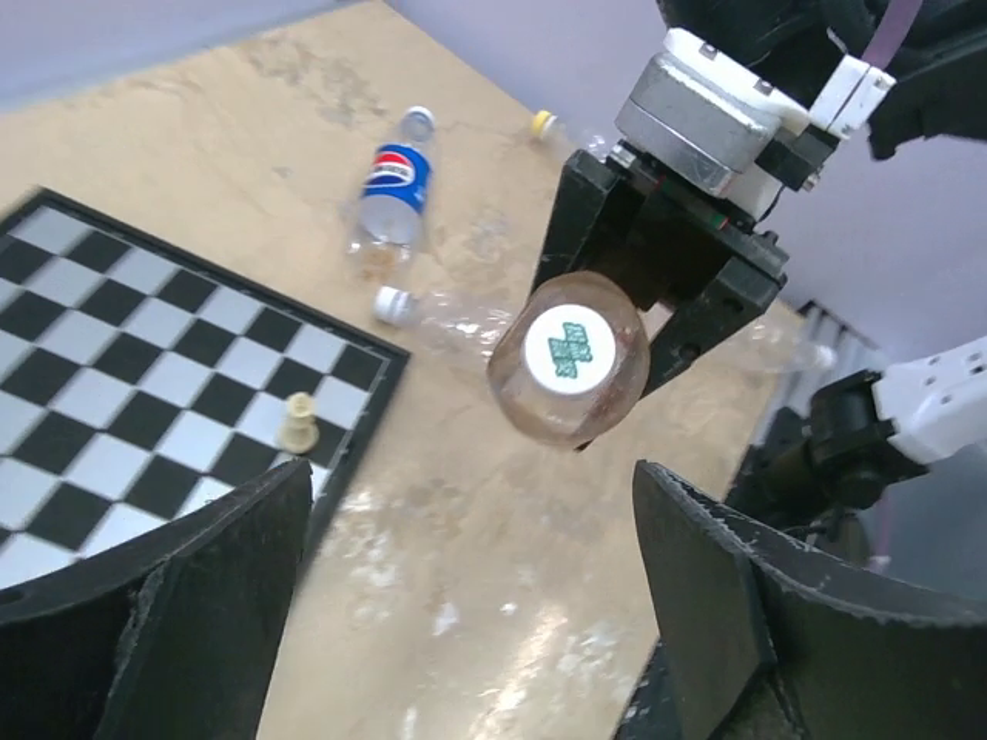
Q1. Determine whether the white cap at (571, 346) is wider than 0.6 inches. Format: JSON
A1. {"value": true}

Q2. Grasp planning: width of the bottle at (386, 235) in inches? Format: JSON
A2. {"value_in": 2.2}

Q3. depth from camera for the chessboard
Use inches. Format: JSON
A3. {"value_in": 16.5}

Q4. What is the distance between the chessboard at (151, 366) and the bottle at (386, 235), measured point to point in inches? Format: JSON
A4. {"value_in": 8.6}

